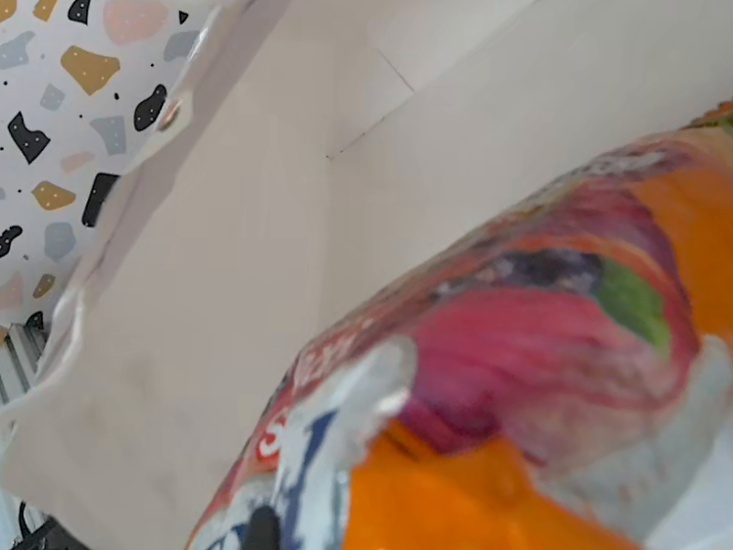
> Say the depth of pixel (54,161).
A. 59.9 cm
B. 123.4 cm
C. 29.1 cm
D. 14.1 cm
A. 59.9 cm
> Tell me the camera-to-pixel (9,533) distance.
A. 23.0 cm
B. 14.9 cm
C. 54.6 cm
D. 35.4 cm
C. 54.6 cm
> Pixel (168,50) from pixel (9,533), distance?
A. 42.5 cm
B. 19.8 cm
A. 42.5 cm
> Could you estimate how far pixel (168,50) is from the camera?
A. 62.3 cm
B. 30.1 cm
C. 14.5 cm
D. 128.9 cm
A. 62.3 cm
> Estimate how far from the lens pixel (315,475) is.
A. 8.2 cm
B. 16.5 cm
A. 8.2 cm
